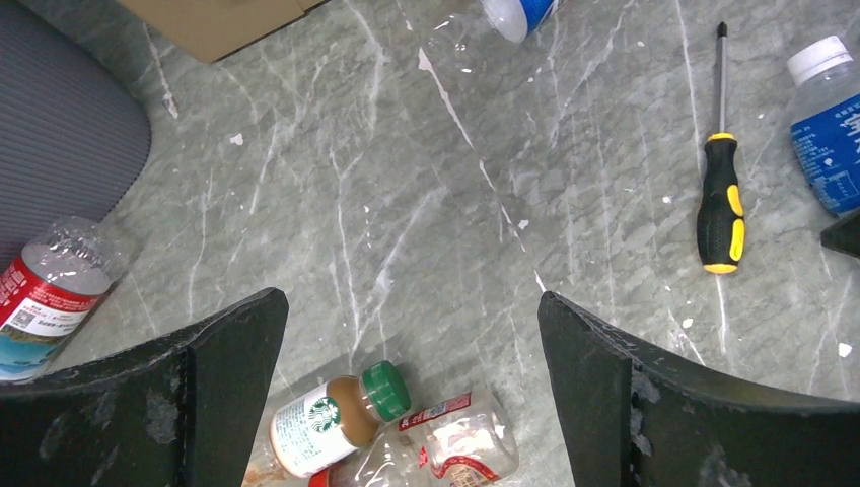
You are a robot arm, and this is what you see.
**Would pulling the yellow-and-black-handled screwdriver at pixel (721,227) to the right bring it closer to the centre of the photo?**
No.

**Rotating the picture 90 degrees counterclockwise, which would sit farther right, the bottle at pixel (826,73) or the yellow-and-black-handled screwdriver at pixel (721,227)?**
The yellow-and-black-handled screwdriver.

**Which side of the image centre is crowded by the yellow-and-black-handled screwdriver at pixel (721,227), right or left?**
Right.

